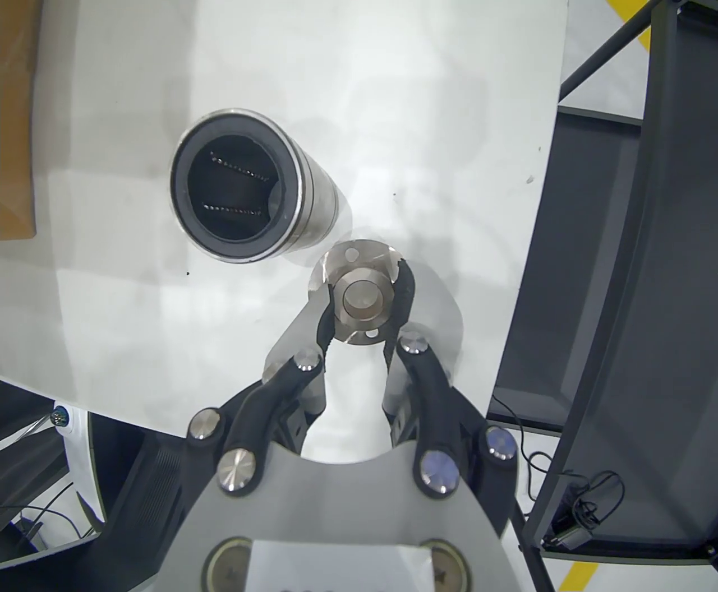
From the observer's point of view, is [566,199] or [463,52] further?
[566,199]

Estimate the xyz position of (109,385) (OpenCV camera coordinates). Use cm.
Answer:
(-19.4, 7.9, 21.4)

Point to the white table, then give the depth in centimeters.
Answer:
(167,335), 19.5 centimeters

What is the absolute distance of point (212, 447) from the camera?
69 mm

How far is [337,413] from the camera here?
185 mm

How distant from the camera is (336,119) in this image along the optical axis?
14.6 centimetres

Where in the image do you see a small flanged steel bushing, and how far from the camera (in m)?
(353, 261), 0.129 m

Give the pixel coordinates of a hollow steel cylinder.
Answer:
[253,184]

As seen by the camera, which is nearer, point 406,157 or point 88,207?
point 406,157

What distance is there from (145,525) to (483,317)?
796 mm

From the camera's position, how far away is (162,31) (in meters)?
0.149

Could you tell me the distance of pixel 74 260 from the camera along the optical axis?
0.193 meters

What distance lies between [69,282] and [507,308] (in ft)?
1.020

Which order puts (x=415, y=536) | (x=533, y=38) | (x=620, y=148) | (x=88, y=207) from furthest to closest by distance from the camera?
(x=620, y=148) > (x=88, y=207) > (x=533, y=38) > (x=415, y=536)

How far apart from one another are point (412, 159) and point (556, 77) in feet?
0.276

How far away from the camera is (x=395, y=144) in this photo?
144mm

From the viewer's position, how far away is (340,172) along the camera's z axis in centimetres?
15.2

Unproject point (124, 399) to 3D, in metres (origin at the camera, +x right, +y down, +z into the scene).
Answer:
(-0.182, 0.090, 0.214)

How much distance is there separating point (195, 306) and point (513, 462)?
19.3 cm

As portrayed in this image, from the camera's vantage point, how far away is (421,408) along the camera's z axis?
0.236 feet
